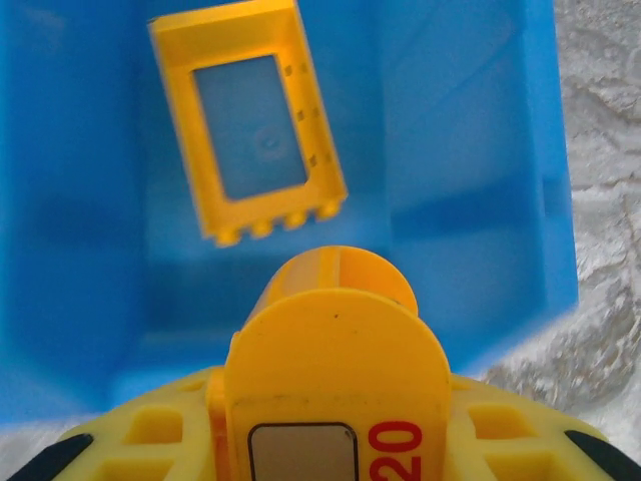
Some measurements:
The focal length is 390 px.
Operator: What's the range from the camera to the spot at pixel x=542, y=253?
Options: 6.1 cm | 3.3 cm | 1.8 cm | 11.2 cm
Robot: 11.2 cm
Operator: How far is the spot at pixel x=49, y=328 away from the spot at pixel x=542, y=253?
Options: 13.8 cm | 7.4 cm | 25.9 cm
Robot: 13.8 cm
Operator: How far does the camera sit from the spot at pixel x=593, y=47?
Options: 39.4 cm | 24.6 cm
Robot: 24.6 cm
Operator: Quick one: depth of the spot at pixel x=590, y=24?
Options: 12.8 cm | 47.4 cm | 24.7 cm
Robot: 24.7 cm
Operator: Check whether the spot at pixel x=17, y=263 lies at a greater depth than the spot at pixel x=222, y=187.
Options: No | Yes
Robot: No
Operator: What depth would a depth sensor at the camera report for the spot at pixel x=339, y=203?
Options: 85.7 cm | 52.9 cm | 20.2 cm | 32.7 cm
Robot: 20.2 cm
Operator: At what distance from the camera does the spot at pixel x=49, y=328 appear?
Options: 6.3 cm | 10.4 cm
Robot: 10.4 cm
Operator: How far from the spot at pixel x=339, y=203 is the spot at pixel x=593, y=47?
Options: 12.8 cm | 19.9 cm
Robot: 19.9 cm
